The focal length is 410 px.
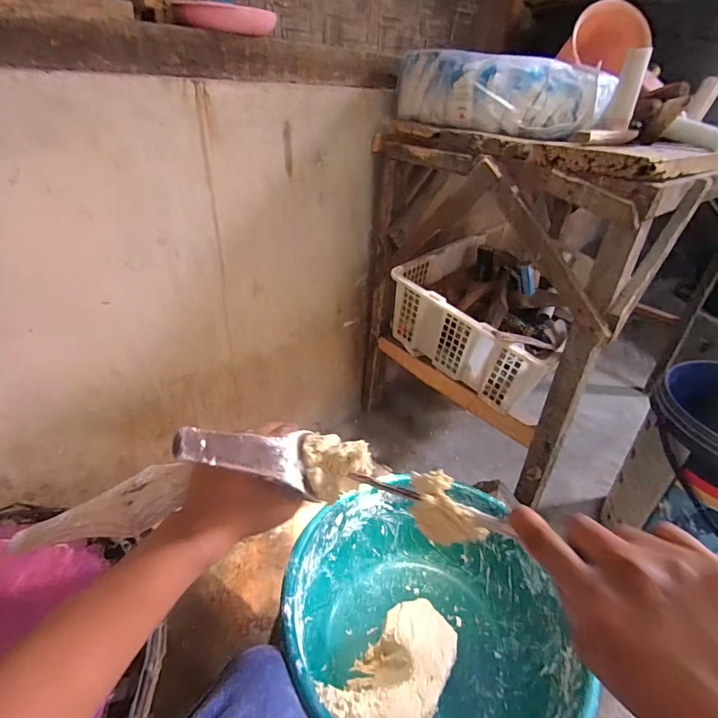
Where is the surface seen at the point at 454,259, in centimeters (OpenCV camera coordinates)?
(22.9, -23.8, 98.7)

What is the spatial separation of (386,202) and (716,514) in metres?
0.813

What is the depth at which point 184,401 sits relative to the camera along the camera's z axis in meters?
0.804

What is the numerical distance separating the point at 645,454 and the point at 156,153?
3.169 ft

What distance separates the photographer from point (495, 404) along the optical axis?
0.821 m

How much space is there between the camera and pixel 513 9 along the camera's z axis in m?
1.015

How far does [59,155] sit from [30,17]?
143 mm

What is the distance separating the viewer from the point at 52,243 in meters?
0.557

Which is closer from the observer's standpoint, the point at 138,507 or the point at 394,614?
the point at 138,507

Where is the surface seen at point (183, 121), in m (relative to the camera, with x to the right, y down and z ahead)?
(-0.254, -0.344, 0.600)

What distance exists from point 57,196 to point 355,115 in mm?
529

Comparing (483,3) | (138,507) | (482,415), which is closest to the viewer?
(138,507)

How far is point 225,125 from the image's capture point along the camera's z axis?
643 mm

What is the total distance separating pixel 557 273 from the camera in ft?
2.118

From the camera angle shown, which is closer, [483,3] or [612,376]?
[483,3]

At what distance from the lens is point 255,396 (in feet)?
3.015

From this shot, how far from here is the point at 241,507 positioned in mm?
352

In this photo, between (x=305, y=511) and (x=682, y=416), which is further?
(x=305, y=511)

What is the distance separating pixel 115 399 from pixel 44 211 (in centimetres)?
30.7

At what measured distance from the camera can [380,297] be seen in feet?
3.265

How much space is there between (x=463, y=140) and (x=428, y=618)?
2.586 ft

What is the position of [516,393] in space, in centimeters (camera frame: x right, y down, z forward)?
(29.4, 6.4, 77.2)

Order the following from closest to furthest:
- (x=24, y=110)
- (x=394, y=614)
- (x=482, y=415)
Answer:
(x=24, y=110)
(x=394, y=614)
(x=482, y=415)
